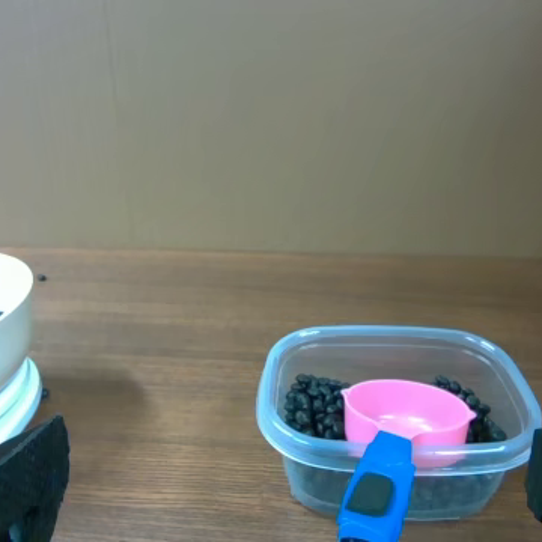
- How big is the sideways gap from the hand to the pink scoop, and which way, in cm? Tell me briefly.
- 6.2 cm to the right, approximately.
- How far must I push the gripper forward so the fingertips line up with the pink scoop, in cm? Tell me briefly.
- 16.5 cm along the approach axis.
